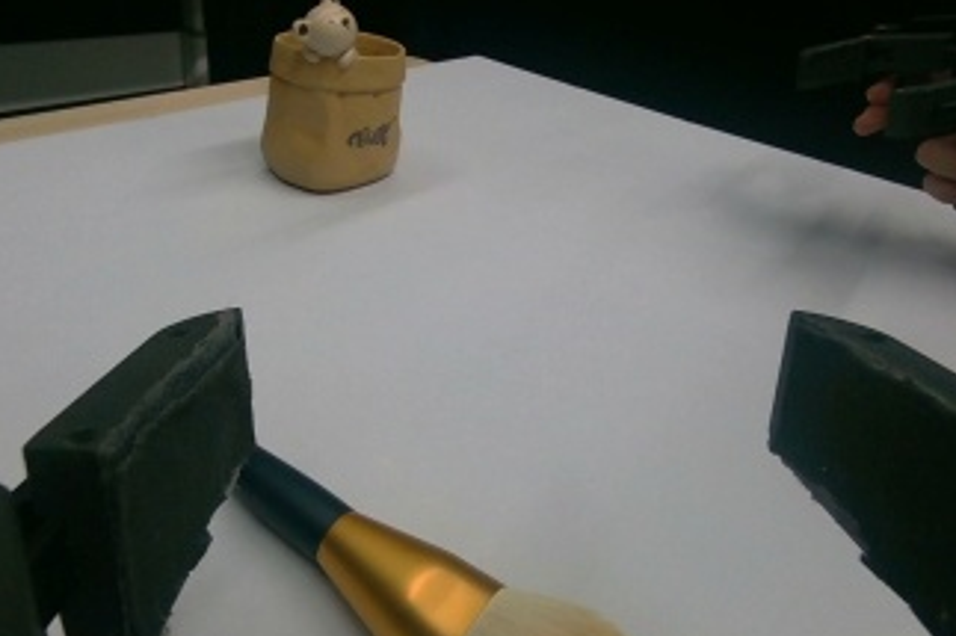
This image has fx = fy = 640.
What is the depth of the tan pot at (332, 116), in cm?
35.4
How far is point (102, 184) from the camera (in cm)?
35.2
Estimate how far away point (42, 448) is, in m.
0.057
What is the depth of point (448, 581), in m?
0.160
